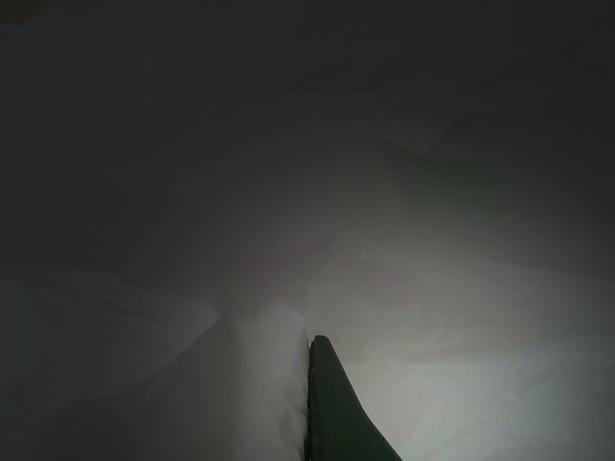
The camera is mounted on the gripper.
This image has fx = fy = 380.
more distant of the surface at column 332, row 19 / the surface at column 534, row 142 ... The surface at column 332, row 19.
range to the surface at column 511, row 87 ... 0.247 metres.
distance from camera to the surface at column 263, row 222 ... 0.276 metres.
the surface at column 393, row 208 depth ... 0.268 metres.
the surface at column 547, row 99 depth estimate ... 0.242 metres.
